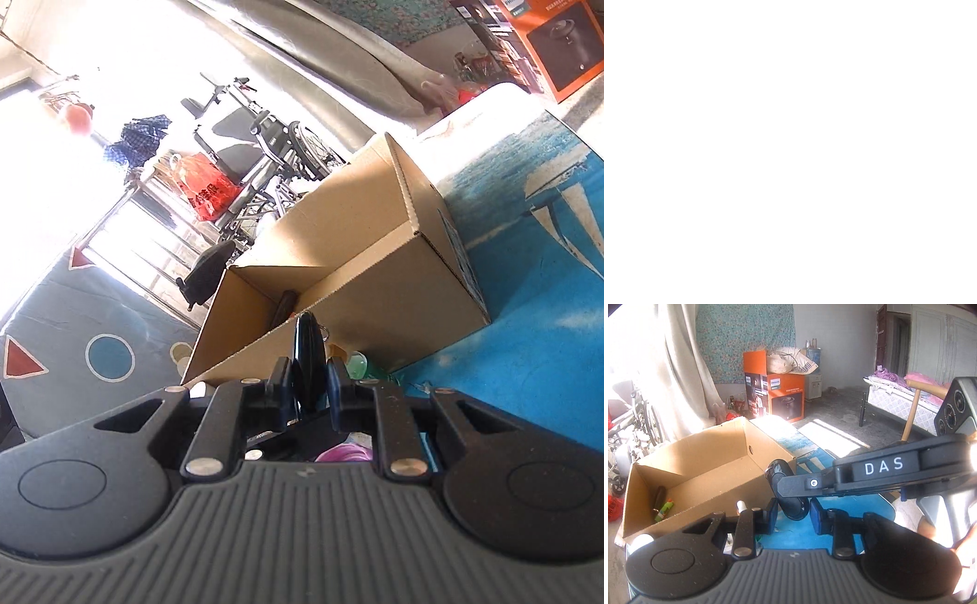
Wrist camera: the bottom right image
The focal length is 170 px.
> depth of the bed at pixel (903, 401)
1168 mm
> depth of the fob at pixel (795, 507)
147 mm
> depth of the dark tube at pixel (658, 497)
310 mm
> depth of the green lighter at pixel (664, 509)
290 mm
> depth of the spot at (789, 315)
1673 mm
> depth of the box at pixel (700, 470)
397 mm
